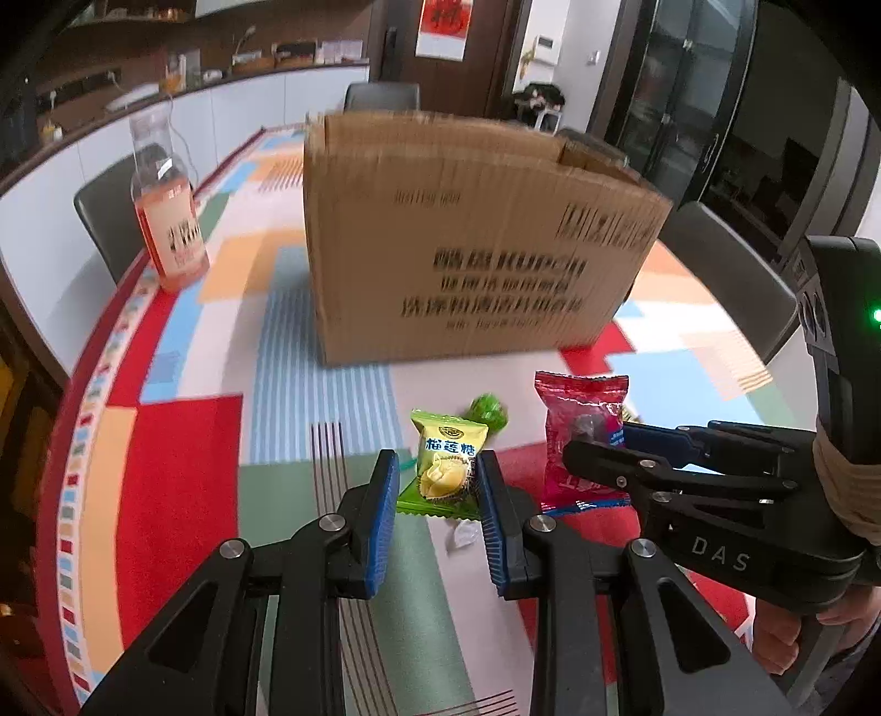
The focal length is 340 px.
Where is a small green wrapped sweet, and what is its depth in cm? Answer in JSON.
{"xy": [488, 411], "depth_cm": 20.7}
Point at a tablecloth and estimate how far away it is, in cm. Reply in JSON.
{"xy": [182, 441], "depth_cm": 18.1}
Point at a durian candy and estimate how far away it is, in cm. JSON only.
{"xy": [445, 466], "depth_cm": 12.7}
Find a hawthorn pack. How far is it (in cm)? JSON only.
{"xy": [578, 419], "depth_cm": 15.8}
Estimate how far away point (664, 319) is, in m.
0.351
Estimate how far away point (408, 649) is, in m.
0.132
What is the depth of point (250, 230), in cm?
35.1
